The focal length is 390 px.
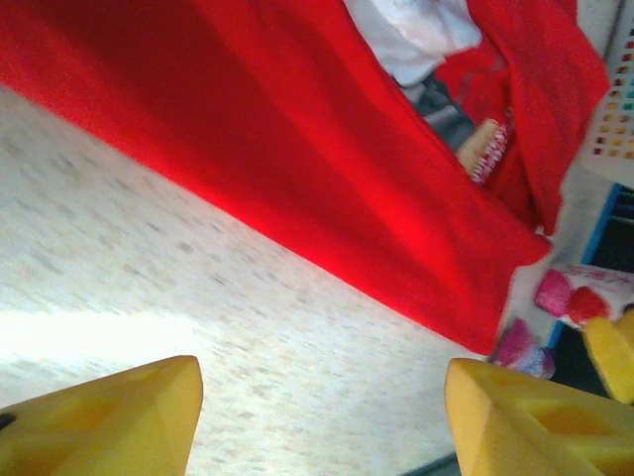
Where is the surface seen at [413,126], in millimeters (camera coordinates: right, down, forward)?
(54, -61, 213)

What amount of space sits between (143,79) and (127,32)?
0.015 meters

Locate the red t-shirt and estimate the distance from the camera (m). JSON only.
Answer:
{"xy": [298, 149], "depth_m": 0.179}

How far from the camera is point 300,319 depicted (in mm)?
221

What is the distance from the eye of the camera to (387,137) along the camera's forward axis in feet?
0.687

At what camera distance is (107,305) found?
0.500 feet

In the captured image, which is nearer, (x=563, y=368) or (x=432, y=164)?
(x=432, y=164)

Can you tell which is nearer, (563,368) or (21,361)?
(21,361)

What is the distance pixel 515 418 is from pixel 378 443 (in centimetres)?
29.5

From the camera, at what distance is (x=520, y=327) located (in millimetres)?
409

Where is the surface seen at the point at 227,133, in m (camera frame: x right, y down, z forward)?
(-0.036, -0.042, 0.155)

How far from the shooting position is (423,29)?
19.3 centimetres

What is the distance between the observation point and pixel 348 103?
18.5cm

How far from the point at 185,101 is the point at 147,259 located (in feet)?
0.211

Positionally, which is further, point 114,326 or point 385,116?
point 385,116

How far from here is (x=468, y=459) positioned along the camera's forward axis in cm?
8.1

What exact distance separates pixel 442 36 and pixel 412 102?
0.036 meters

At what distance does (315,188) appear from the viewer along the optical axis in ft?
0.631
